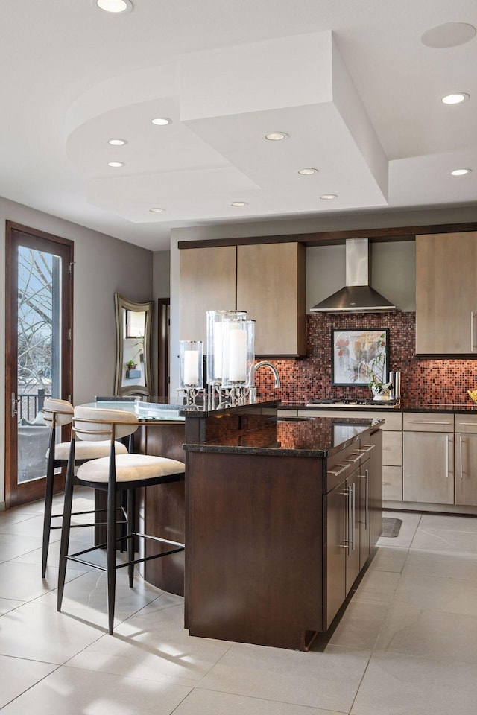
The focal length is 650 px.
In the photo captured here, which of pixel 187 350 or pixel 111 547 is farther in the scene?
pixel 187 350

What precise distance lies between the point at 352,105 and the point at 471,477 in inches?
137

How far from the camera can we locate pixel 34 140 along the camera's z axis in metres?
4.36

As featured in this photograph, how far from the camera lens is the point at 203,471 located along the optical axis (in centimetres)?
301

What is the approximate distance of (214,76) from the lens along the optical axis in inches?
122

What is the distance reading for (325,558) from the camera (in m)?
2.80

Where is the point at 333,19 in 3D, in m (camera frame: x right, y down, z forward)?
(0.41, -1.45, 2.81)

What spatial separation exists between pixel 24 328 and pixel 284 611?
13.8 feet

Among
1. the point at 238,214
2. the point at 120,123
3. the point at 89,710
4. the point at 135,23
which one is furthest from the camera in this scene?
the point at 238,214

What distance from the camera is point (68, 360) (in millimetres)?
6809

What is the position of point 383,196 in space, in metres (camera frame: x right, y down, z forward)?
(1.02, -1.14, 4.62)

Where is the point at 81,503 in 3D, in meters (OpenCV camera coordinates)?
(-1.42, 1.33, 5.93)

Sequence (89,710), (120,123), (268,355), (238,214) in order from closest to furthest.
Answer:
1. (89,710)
2. (120,123)
3. (238,214)
4. (268,355)

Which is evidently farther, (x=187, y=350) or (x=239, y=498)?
(x=187, y=350)

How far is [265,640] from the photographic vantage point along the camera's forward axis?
2898 millimetres

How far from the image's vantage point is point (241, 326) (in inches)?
143

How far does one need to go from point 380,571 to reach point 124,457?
177cm

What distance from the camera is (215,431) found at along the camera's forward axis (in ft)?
10.3

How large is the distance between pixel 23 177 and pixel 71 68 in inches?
82.7

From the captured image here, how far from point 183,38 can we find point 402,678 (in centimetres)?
293

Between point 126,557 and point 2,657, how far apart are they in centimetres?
140

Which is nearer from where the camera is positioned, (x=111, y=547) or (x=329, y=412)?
(x=111, y=547)

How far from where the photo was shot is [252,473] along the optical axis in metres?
2.92
